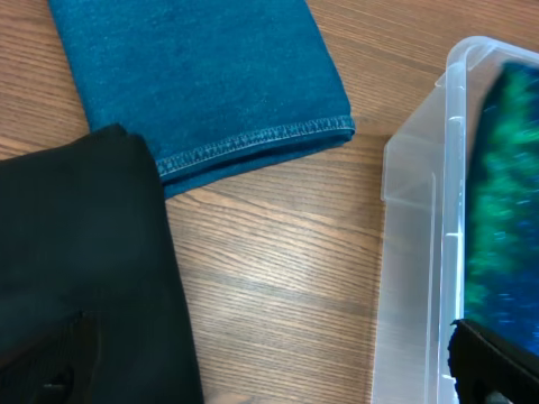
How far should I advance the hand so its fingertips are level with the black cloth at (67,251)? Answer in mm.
approximately 135 mm

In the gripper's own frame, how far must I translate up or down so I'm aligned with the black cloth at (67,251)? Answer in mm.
66 mm down

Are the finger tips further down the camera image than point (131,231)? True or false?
true

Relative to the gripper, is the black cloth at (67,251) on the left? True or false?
true

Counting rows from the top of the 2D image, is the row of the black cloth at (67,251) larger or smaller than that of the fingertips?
smaller

